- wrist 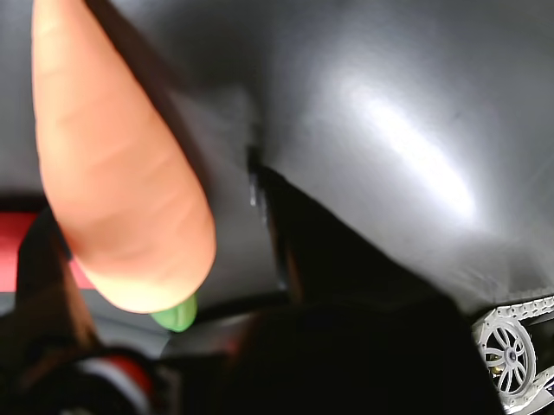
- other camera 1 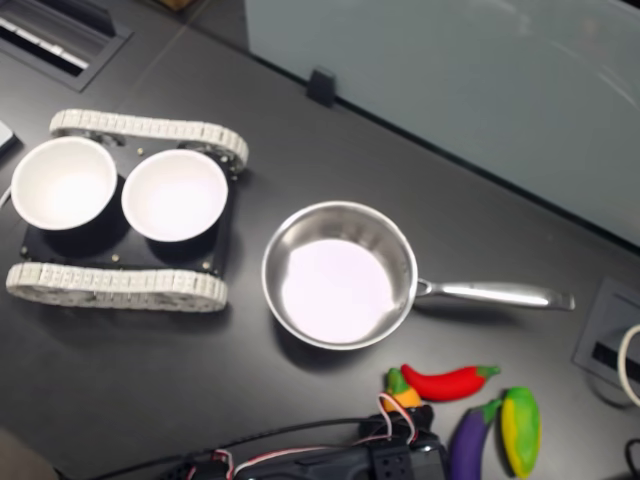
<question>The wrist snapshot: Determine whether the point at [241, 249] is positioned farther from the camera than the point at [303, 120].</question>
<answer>Yes.</answer>
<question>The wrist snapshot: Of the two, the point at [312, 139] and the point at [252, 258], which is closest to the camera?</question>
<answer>The point at [312, 139].</answer>
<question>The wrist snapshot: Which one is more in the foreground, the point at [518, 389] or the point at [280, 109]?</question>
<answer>The point at [280, 109].</answer>
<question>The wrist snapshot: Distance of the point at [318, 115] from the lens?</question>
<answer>Approximately 116 millimeters.</answer>
